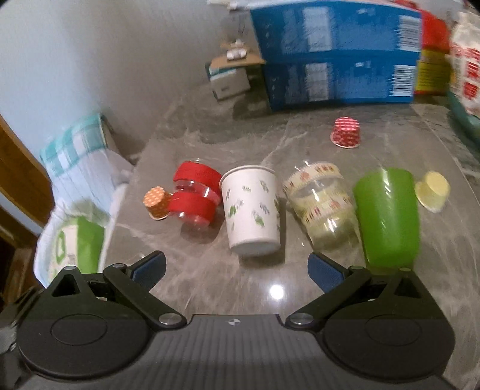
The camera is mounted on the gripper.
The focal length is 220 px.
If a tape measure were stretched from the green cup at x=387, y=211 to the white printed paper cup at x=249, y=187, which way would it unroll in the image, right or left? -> left
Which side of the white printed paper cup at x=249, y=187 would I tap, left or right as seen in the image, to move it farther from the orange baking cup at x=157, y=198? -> left
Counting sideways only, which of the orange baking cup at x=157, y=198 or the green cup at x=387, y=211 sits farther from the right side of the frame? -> the orange baking cup
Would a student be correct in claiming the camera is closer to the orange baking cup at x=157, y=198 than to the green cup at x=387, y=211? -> no
